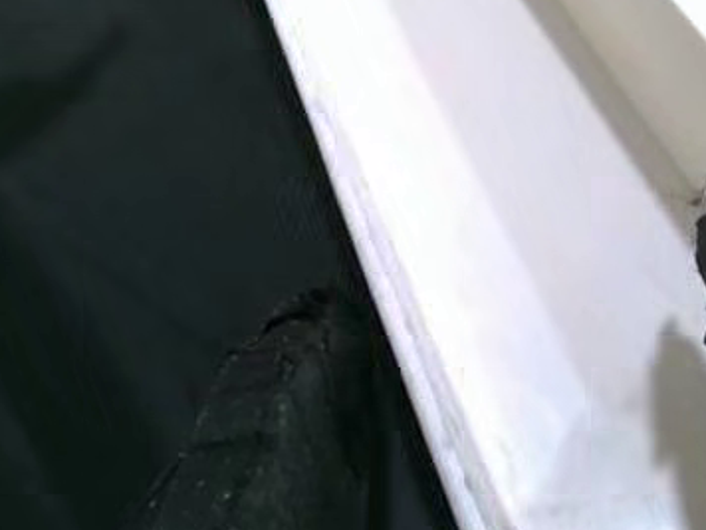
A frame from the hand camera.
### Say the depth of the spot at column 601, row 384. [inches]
5 inches

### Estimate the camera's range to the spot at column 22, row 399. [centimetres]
15 centimetres

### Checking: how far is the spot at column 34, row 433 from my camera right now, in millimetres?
146 millimetres

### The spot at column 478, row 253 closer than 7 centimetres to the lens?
no

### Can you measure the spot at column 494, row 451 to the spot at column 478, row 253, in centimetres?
4 centimetres

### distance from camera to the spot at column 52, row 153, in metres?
0.18 metres

